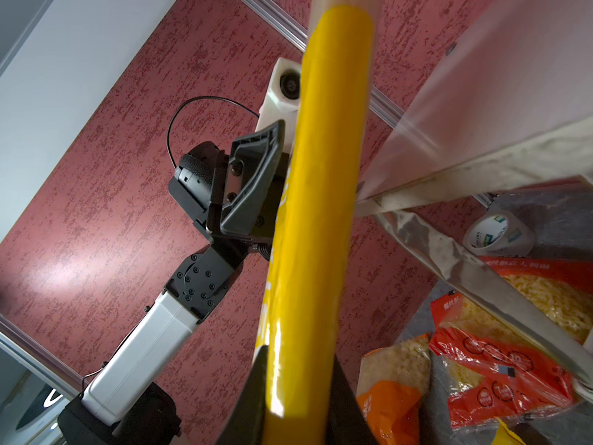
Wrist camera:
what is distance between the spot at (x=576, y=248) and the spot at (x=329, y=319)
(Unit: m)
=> ~0.539 m
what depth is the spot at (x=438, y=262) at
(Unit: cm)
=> Close to 23.3 cm.
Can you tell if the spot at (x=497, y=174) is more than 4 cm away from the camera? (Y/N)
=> Y
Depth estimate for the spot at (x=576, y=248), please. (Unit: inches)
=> Roughly 15.5 in.
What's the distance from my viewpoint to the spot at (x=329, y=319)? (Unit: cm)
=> I'd say 6.0 cm.
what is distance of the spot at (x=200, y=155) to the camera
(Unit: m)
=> It's 0.262 m away.
